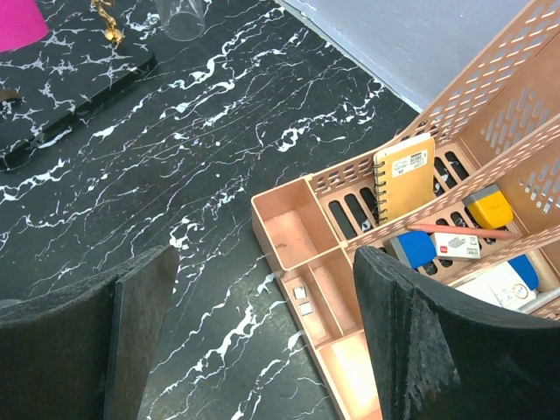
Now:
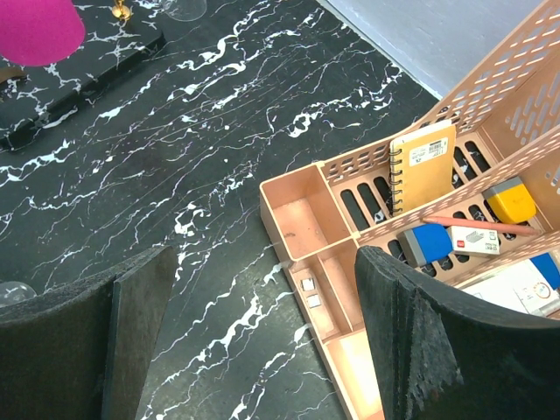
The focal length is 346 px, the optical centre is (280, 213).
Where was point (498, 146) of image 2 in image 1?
[475, 156]
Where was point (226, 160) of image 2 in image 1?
[217, 175]
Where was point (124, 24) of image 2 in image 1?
[116, 46]
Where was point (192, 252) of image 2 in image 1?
[187, 265]
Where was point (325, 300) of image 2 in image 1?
[316, 307]
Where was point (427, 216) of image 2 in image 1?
[411, 224]
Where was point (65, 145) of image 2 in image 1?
[60, 164]
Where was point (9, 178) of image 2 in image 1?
[5, 197]
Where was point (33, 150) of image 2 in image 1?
[29, 170]
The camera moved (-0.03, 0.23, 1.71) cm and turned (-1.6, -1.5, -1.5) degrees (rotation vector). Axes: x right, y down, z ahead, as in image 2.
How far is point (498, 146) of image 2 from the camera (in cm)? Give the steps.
Same point in image 1: (475, 156)
Lens distortion: small
With the camera's turn undone = (475, 156) rotated by (1.6, 1.5, 1.5) degrees = (490, 150)
Parallax in x = 490 − 498 = -8 px, too small to triangulate
Estimated depth ≈ 44.2 cm
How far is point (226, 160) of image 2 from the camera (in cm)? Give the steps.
Same point in image 1: (217, 175)
Lens distortion: small
With the camera's turn undone = (217, 175) rotated by (1.6, 1.5, 1.5) degrees = (227, 164)
Parallax in y = 164 − 160 = 4 px, too small to triangulate
Estimated depth ≈ 43.9 cm
